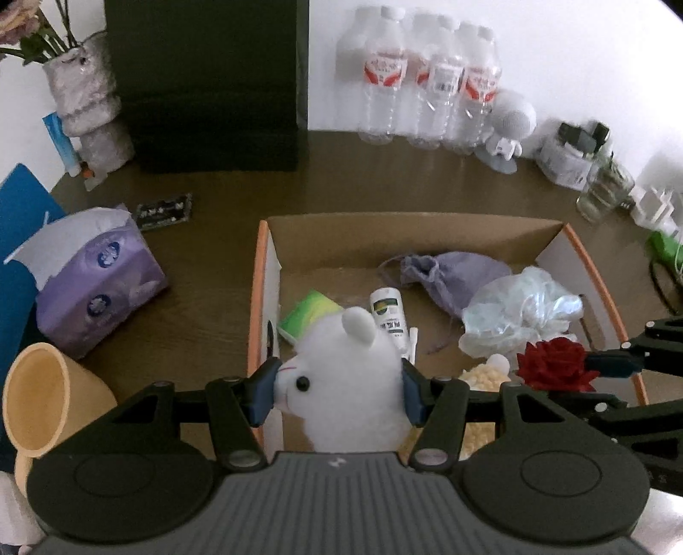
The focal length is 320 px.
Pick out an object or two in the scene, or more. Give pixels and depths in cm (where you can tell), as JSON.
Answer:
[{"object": "purple tissue pack", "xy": [94, 286], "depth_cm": 21.7}, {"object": "open cardboard box", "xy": [406, 226], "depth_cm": 28.4}, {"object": "blue box", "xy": [17, 231]}, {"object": "vase", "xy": [90, 111], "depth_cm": 30.6}, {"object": "plush alpaca", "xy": [346, 380], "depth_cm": 12.2}, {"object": "white figurine", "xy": [508, 128], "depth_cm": 40.6}]

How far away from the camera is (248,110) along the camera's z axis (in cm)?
33.6

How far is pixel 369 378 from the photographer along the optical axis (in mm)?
122

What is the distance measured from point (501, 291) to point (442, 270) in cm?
6.1

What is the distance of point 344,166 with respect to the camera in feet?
1.407

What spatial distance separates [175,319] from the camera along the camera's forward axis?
0.914 ft

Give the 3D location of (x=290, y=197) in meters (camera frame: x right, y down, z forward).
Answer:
(-0.060, -0.111, 0.384)

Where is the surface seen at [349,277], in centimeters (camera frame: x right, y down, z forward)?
(1.0, -0.9, 31.2)

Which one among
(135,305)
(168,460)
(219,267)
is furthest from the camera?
(219,267)

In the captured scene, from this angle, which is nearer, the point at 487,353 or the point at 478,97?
the point at 487,353

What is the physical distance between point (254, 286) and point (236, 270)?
0.355 feet

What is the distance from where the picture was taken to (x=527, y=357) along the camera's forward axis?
6.86 inches

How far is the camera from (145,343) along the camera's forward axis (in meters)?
0.261

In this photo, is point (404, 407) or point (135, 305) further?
point (135, 305)

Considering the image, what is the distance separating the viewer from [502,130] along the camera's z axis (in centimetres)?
41.9

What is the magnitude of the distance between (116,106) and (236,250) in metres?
0.320

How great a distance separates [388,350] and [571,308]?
231mm

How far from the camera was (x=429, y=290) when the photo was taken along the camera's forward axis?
28.4 cm
